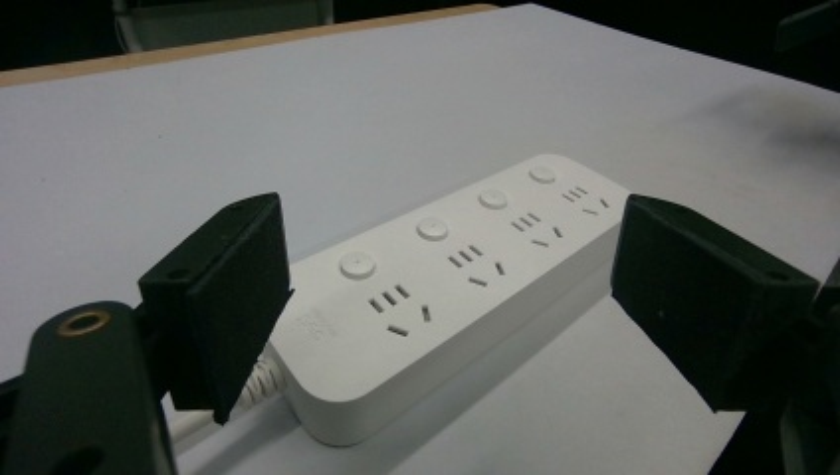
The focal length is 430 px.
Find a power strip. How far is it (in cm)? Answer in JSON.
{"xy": [426, 287], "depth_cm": 17.7}
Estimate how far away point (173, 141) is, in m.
0.315
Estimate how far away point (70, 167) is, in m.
0.282
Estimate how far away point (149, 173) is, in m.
0.282
